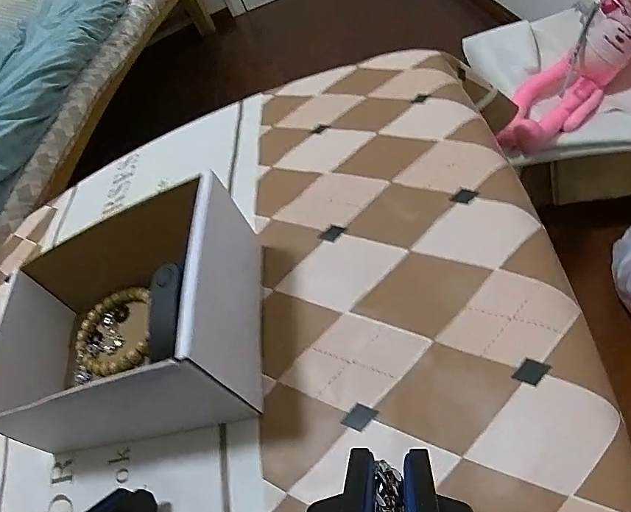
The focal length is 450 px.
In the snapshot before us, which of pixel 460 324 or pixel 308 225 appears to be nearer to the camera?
pixel 460 324

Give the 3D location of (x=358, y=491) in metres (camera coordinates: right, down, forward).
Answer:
(0.008, 0.049, 0.086)

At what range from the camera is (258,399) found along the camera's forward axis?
223 mm

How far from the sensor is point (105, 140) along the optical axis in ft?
5.690

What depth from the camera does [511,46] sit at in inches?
31.28

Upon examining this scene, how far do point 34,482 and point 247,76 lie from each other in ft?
5.138

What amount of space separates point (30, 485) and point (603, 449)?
36.2 centimetres

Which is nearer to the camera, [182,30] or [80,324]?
[80,324]

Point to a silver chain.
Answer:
(388, 498)

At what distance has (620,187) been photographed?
2.087 ft

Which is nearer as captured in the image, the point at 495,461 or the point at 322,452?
the point at 495,461

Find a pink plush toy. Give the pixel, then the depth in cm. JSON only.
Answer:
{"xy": [605, 53], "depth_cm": 60.0}

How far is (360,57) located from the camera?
4.575ft

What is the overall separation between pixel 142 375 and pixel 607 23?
810 millimetres

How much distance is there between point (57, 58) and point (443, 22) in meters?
1.213

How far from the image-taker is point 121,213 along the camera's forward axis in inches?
10.46

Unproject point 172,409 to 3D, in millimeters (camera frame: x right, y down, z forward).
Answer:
(-73, 73, 210)

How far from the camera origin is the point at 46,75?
2.495 ft

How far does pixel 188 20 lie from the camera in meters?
2.147
